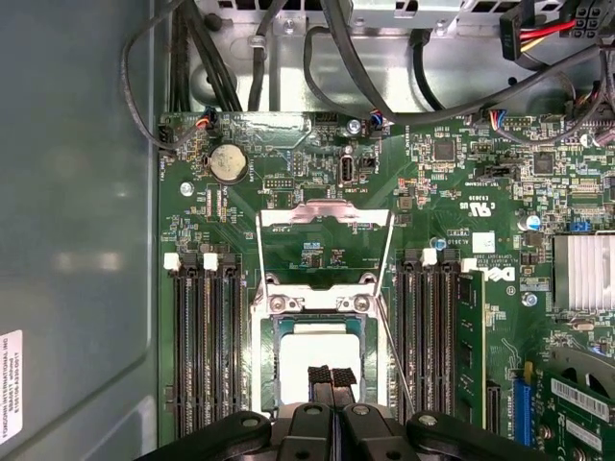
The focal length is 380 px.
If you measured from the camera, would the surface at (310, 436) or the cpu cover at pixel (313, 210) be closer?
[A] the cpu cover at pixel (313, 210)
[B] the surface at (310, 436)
[B]
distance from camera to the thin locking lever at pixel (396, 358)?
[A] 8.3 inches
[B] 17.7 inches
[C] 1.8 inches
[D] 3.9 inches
[A]
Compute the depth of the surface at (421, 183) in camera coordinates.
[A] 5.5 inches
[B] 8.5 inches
[B]
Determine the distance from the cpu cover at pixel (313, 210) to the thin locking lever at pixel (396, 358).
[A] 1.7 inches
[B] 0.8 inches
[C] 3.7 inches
[C]
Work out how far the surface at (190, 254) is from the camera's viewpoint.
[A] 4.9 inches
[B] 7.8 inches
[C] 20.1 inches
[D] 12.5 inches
[B]
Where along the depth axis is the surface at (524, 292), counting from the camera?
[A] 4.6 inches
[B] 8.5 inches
[B]
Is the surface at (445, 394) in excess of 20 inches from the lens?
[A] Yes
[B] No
[B]
